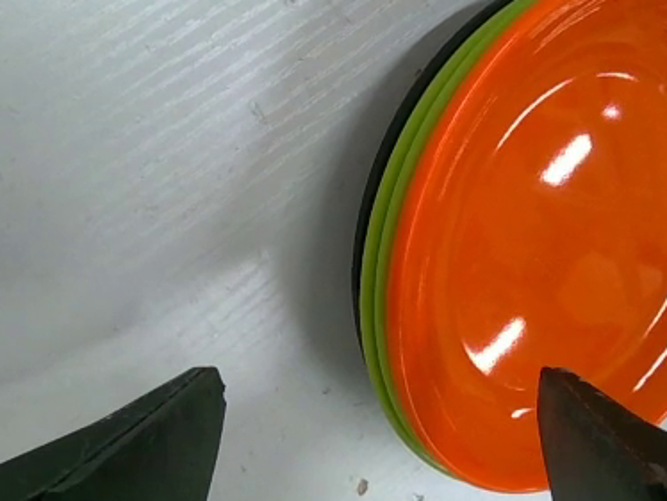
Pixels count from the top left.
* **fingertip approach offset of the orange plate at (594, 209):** 0.074 metres
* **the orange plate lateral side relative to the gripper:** right
